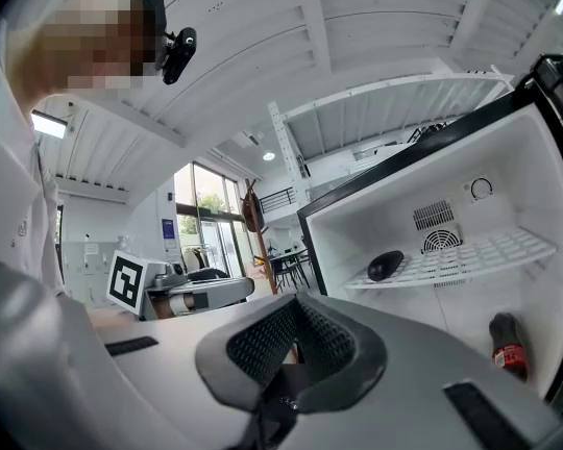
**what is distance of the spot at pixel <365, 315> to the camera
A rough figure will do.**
0.07 m

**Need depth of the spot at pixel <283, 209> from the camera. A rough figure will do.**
6.40 m

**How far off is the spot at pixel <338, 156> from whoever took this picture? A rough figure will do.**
5.32 m

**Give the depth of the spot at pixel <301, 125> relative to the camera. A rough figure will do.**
0.82 m

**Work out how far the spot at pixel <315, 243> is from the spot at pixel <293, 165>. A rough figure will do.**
0.52 m

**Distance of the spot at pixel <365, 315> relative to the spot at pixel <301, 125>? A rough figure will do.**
0.99 m

